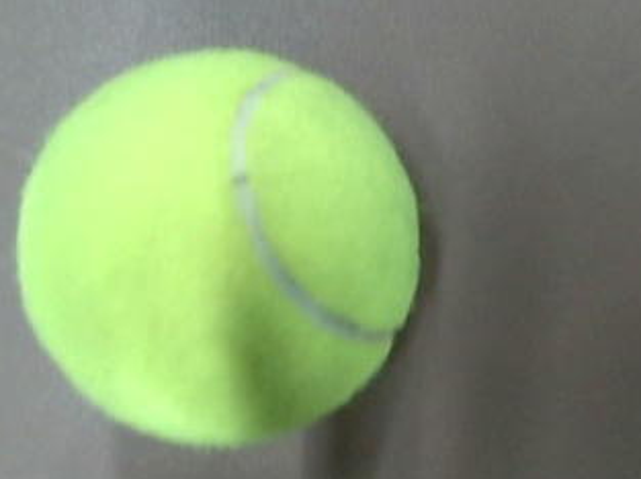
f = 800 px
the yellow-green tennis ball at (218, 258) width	2.6 in
